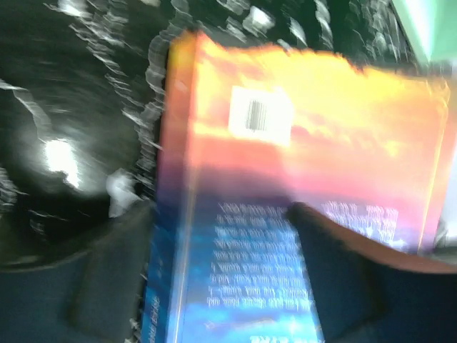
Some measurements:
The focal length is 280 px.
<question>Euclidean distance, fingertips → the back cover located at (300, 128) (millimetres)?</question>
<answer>The back cover located at (300, 128) lies roughly 57 mm from the fingertips.</answer>
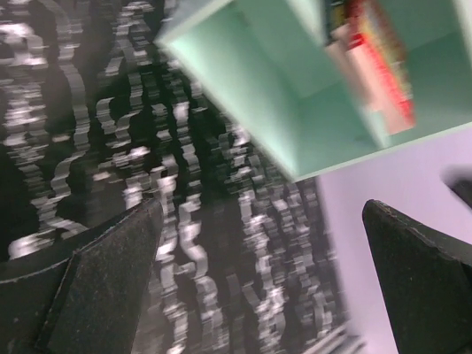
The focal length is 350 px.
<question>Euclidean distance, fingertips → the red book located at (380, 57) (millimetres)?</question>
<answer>The red book located at (380, 57) lies roughly 325 mm from the fingertips.</answer>
